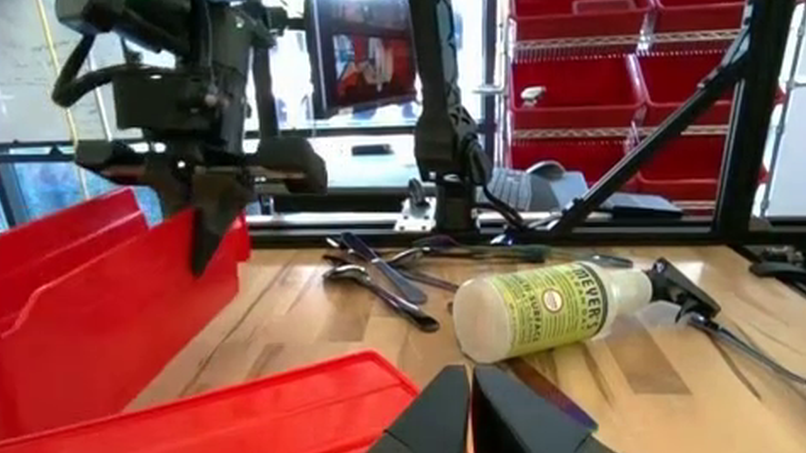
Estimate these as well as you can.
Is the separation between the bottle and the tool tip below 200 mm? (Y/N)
N
